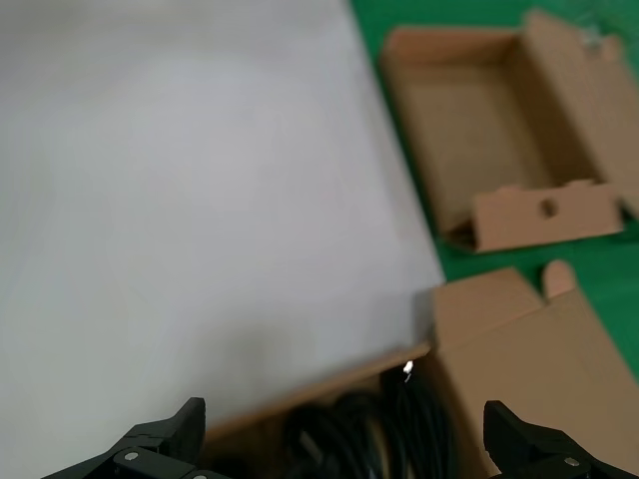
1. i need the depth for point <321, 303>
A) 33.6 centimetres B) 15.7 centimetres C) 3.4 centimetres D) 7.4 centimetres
A)
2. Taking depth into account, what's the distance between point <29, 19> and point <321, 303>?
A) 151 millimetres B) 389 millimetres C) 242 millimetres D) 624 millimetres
B)
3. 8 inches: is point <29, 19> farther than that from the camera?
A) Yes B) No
A)
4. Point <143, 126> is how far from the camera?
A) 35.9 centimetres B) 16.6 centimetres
A)
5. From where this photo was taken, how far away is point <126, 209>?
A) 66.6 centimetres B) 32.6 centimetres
B)
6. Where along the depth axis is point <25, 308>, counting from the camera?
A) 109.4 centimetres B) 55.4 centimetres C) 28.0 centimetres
C)
